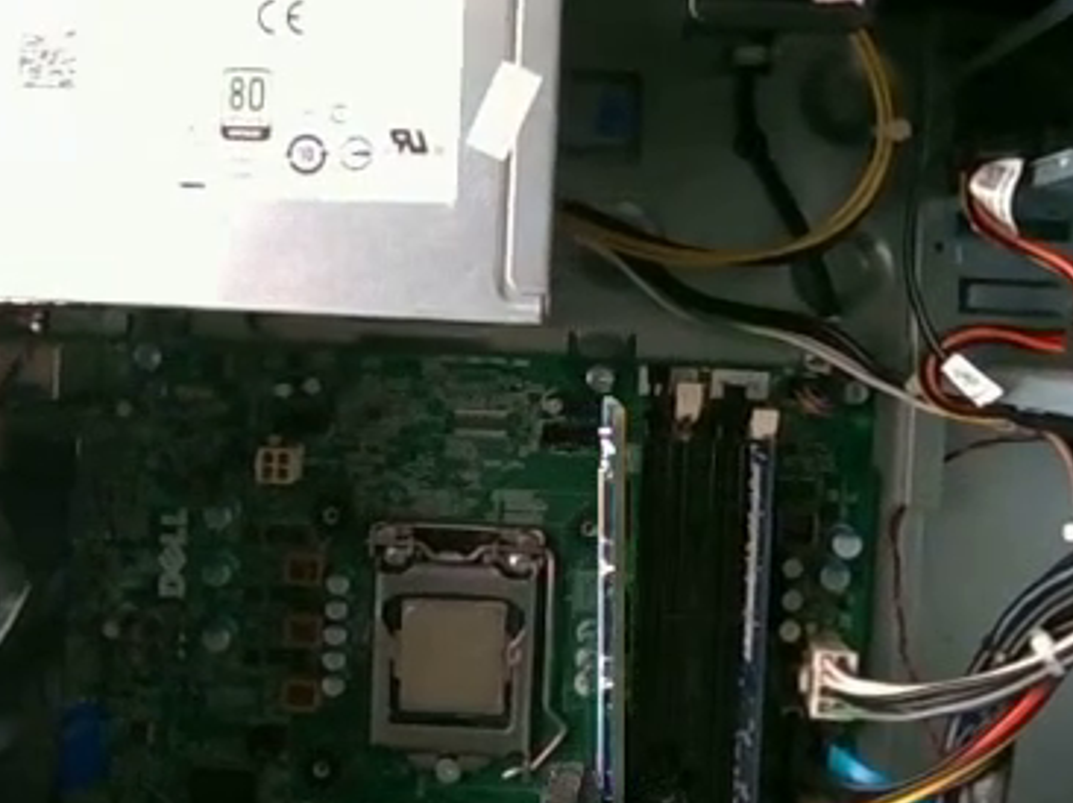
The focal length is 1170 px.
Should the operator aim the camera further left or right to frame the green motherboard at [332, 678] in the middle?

left

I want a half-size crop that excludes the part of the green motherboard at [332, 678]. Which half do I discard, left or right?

left

